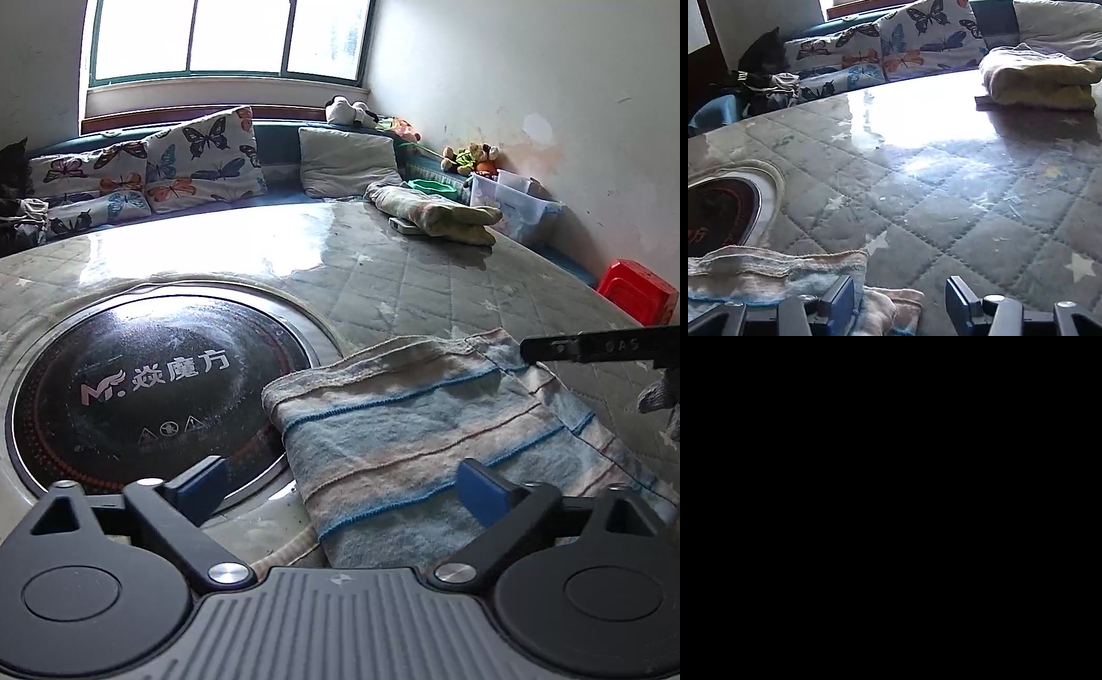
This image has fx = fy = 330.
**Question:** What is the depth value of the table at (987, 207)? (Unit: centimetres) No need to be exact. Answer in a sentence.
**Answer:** The table at (987, 207) is at a depth of 25 centimetres.

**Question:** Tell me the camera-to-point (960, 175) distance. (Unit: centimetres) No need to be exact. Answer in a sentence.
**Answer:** Looking through the camera, point (960, 175) is about 29 centimetres away.

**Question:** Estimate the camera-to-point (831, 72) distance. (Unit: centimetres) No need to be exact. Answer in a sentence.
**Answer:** The distance between the lens and point (831, 72) is 180 centimetres.

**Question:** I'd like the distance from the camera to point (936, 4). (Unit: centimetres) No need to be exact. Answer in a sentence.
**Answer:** Measured from the camera, point (936, 4) is 174 centimetres away.

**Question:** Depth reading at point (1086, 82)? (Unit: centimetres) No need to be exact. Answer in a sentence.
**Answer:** Point (1086, 82) is at a depth of 36 centimetres.

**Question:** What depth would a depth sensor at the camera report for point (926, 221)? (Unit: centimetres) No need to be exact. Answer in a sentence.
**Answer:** From the viewpoint of this photo, point (926, 221) is 25 centimetres away.

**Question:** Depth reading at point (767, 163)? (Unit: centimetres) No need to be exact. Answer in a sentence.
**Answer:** Point (767, 163) appears at a camera distance of 41 centimetres.

